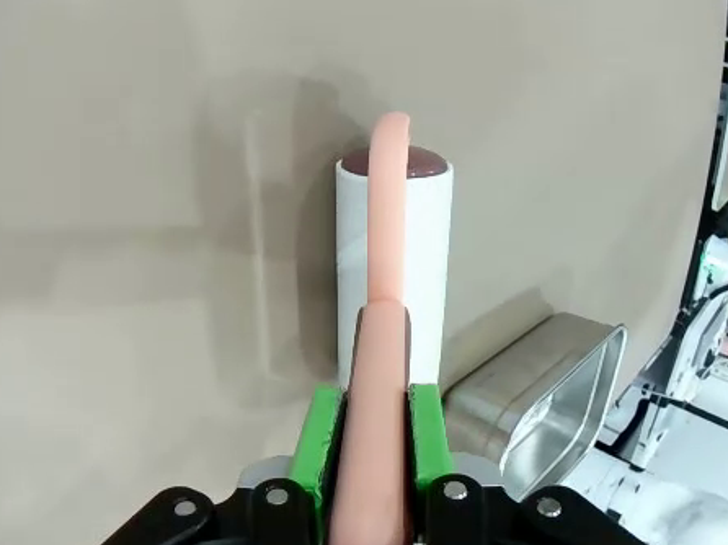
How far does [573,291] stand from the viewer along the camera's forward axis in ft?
1.528

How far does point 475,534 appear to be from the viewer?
0.093m

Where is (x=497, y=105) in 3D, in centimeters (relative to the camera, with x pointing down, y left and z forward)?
(-9.0, -7.1, 30.5)

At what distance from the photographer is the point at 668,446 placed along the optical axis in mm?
3436

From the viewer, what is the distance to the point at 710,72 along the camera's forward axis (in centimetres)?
65.5

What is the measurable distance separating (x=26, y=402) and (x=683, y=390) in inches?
86.98

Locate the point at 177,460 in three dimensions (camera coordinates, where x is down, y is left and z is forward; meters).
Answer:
(0.075, 0.074, 0.219)

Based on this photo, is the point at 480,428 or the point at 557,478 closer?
the point at 480,428

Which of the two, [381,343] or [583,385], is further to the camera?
[583,385]

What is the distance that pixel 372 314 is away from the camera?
0.179 m

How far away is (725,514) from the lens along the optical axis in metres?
0.701

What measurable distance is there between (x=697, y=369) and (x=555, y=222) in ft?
6.952

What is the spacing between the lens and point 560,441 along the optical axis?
46.7cm

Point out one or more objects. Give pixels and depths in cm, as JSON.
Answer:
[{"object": "pan", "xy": [537, 385], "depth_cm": 34.6}, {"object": "table", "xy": [57, 110], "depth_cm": 14.8}, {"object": "lint roller", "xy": [394, 248], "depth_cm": 18.3}]

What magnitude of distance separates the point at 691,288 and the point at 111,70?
1895 mm

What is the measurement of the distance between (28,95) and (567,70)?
318 millimetres

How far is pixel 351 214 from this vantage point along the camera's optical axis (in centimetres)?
21.4

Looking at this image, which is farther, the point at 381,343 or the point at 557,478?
the point at 557,478
